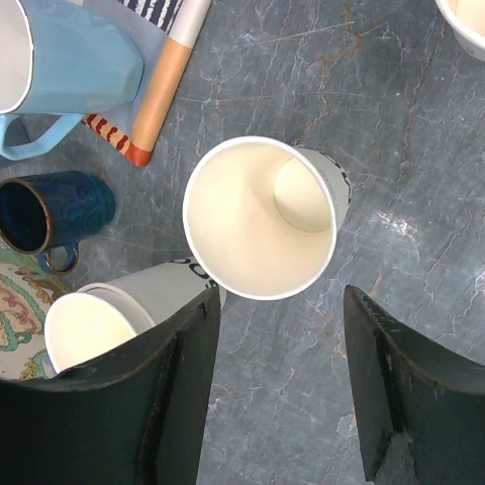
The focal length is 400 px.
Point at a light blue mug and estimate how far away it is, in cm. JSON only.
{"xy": [33, 56], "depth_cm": 22.8}
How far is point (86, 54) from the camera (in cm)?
26.3
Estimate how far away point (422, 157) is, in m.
0.276
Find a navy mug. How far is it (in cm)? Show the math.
Position in the image: (61, 214)
Opposite edges: (18, 249), (78, 172)
Size in pixels = √((78 − 18)² + (249 − 172)²) = 98 px
Physical size ≈ 8.2 cm
Depth = focal length × physical size ÷ size in pixels = 400 × 8.2 ÷ 98 = 33.5 cm
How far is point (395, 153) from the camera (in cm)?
28.1
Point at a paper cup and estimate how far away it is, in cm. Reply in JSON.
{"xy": [267, 201], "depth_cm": 30.5}
